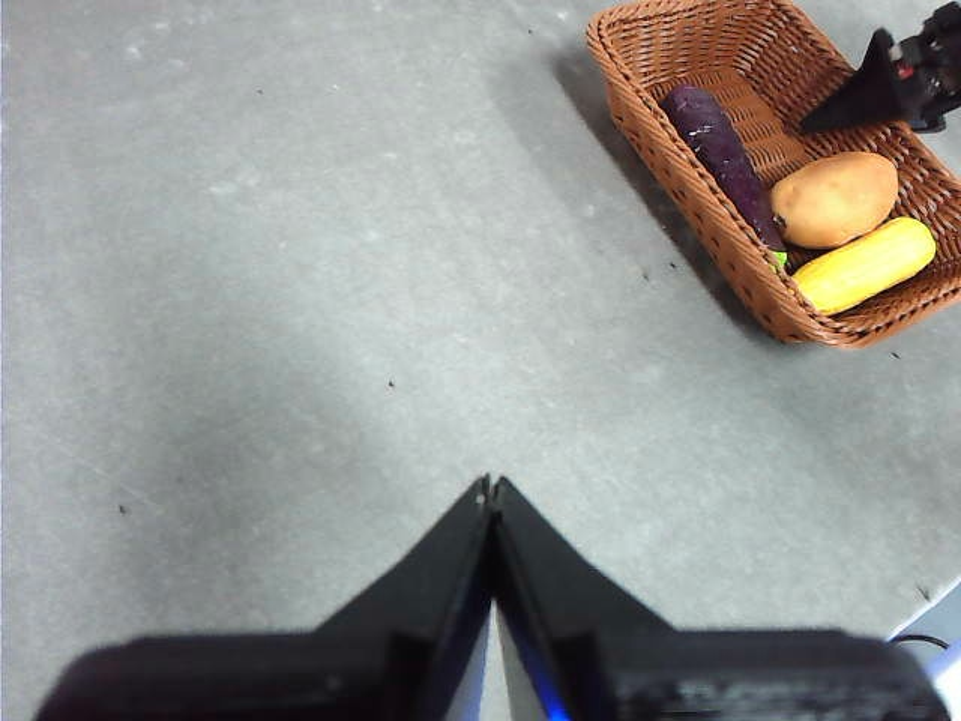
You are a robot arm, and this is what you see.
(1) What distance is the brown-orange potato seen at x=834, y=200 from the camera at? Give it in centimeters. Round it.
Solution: 43cm.
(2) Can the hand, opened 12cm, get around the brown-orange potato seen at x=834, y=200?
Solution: Yes.
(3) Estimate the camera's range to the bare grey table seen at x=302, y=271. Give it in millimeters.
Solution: 415mm.
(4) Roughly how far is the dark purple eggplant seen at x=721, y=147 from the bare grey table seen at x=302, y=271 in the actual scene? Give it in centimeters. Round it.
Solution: 29cm.
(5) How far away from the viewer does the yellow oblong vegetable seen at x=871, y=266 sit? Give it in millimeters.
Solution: 422mm.
